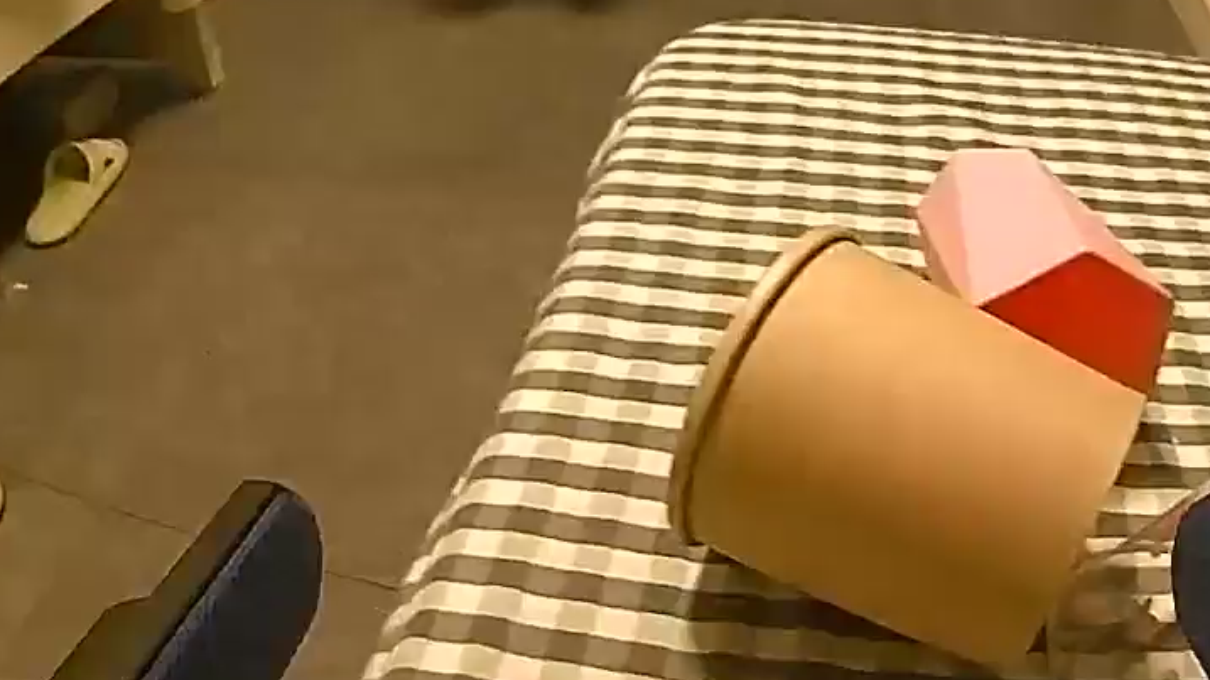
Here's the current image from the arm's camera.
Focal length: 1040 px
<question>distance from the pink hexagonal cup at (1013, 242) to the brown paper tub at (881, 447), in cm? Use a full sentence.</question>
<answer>distance from the pink hexagonal cup at (1013, 242) to the brown paper tub at (881, 447) is roughly 10.2cm</answer>
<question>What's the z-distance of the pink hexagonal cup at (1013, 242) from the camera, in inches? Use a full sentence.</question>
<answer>From the lens, the pink hexagonal cup at (1013, 242) is about 11.3in away.</answer>
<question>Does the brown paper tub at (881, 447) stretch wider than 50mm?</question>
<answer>Yep.</answer>
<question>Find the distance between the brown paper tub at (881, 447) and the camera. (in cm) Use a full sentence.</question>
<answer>In camera coordinates, the brown paper tub at (881, 447) has a depth of 20.7cm.</answer>
